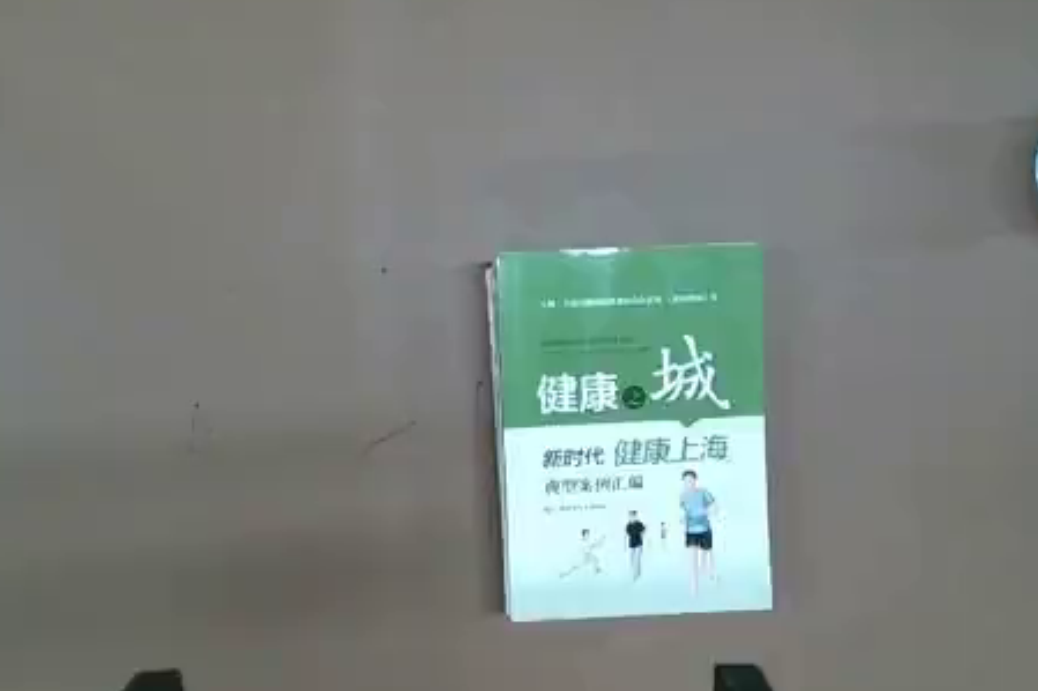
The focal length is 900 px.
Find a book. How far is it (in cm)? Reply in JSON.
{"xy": [629, 352], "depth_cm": 57.6}
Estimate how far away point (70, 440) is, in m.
0.60
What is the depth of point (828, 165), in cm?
62.7
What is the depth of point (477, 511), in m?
0.62
